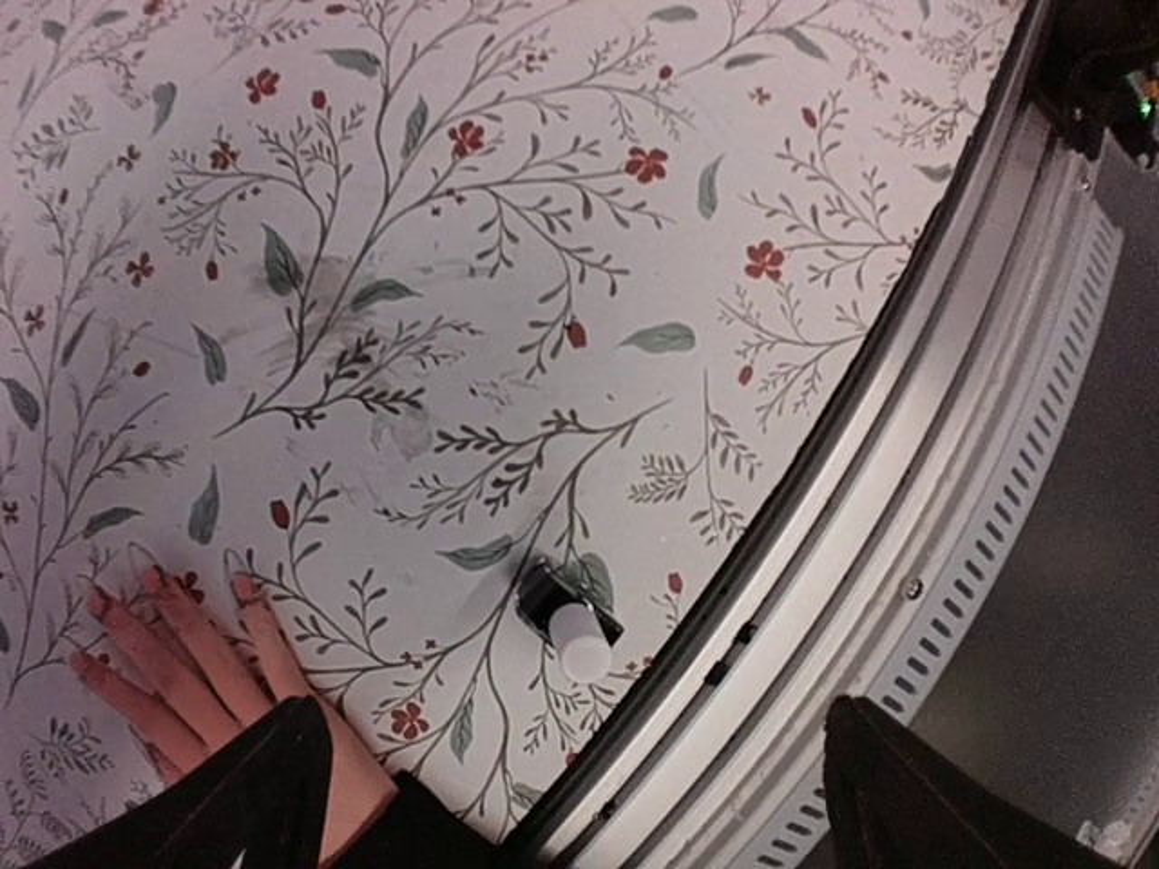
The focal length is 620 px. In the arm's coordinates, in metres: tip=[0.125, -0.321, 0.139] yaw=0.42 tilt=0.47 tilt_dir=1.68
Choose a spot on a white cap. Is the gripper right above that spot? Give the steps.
White cap: pixel (576, 638)
Spot straight below the gripper: (521, 565)
Error right in the image ≈ 0.014 m
Error up in the image ≈ -0.013 m
Image right, in the arm's axes = (cos(yaw), sin(yaw)) = (cos(0.42), sin(0.42)) = (0.913, 0.408)
Image up, in the arm's axes = (-sin(yaw), cos(yaw)) = (-0.408, 0.913)
Move = error right * image right + error up * image up = 0.014 * (0.913, 0.408) + (-0.013) * (-0.408, 0.913) = (0.018, -0.006) m
Target = tip + move = (0.125, -0.321) + (0.018, -0.006) = (0.143, -0.327) m
Distance to move = sqrt(0.018^2 + (-0.006)^2) = 0.019 m
Lined up (within 0.02 m)? 0.019 < 0.02, so yes
